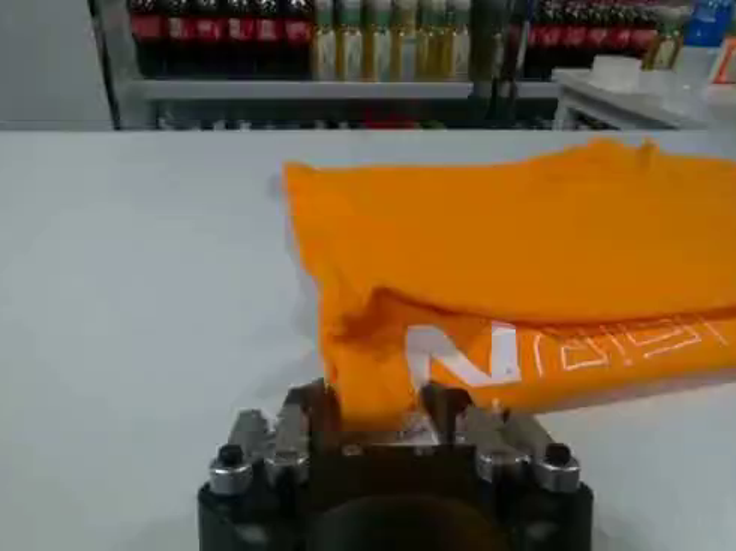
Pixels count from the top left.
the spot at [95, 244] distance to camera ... 0.31 m
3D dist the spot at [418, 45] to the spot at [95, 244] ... 1.19 m
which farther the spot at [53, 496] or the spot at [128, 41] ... The spot at [128, 41]
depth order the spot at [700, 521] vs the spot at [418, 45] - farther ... The spot at [418, 45]
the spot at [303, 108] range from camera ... 1.34 m
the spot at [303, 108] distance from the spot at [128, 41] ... 0.45 m
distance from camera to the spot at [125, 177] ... 0.41 m
